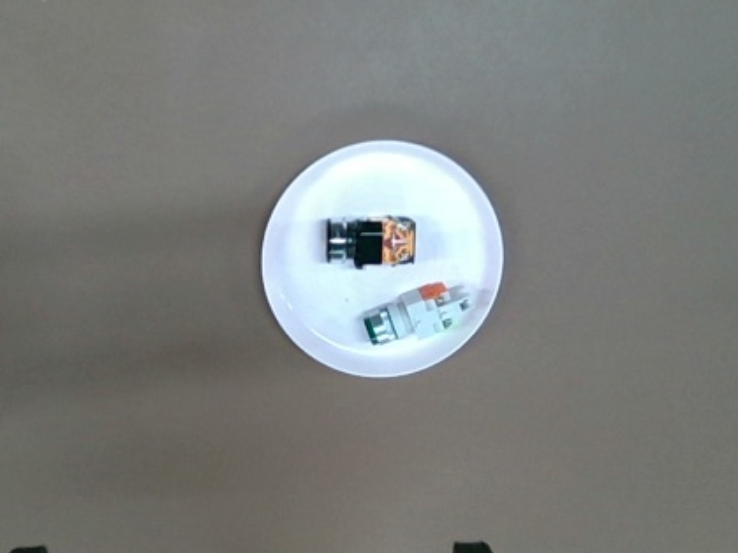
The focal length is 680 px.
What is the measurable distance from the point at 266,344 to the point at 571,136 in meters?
0.285

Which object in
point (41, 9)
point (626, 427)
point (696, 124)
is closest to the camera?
point (41, 9)

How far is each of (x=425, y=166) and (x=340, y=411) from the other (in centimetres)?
21.1

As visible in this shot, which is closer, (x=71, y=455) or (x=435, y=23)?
(x=435, y=23)

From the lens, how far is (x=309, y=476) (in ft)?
1.902

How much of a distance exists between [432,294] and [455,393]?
0.100m

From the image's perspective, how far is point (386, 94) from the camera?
0.519m

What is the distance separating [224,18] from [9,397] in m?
0.355

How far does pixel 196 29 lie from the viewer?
1.630 ft

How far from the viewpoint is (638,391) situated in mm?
585

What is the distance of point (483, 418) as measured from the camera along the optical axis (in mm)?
580

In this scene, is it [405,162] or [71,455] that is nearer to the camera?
[405,162]

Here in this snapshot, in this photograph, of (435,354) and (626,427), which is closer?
(435,354)

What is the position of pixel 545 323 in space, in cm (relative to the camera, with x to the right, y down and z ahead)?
(14.1, 3.8, 56.6)

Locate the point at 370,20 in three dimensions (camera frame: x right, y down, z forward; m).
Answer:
(0.000, -0.186, 0.506)

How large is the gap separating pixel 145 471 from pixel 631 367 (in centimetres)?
41.9

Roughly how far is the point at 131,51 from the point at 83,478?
0.357 m

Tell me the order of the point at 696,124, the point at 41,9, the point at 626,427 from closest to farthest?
the point at 41,9, the point at 696,124, the point at 626,427

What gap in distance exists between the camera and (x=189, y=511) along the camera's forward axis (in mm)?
579

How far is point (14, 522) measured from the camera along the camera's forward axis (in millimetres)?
569

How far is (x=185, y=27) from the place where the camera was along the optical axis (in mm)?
496

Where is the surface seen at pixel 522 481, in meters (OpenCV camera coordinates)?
(0.131, 0.177, 0.595)

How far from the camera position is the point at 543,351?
57.1 cm
